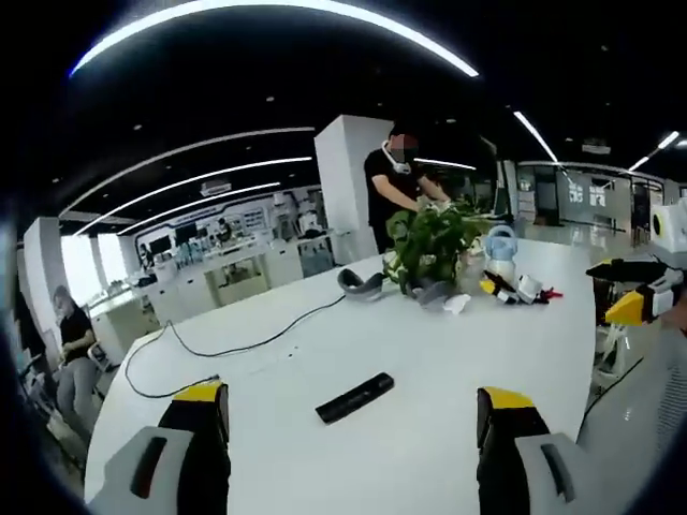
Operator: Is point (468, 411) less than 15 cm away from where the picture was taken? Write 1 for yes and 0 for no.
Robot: 0
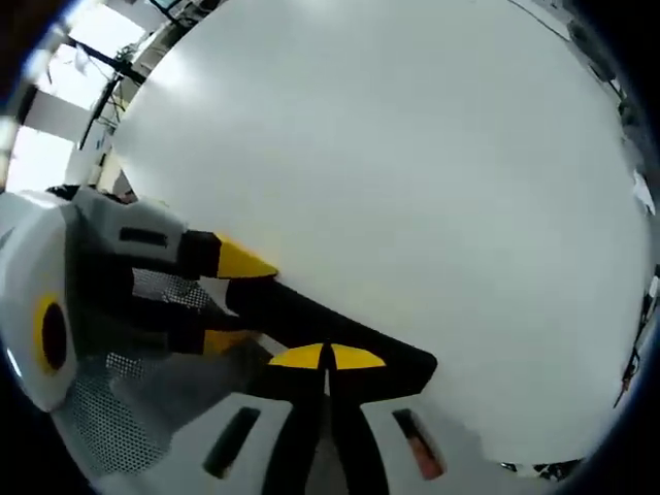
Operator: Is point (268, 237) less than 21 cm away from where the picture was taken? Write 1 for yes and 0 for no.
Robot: 1
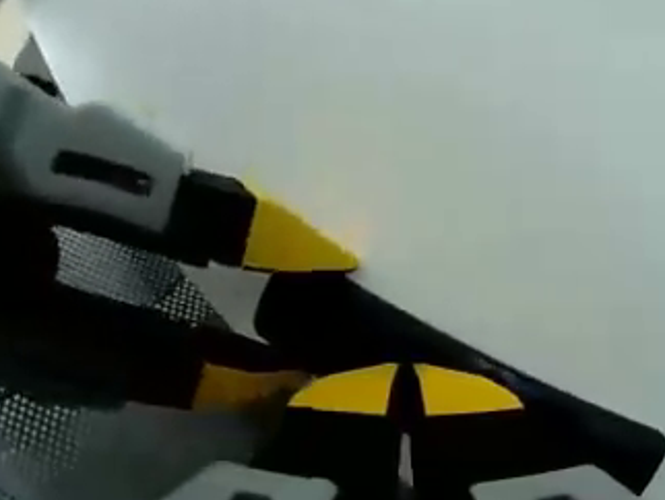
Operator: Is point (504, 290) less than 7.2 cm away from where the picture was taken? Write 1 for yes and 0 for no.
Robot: 0
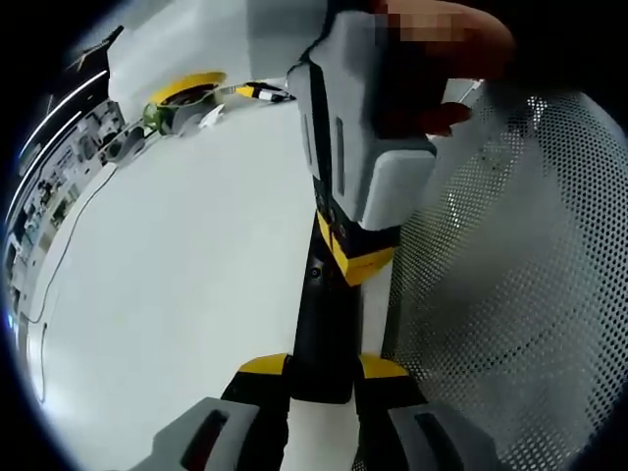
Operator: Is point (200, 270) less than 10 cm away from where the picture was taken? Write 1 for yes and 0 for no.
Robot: 0
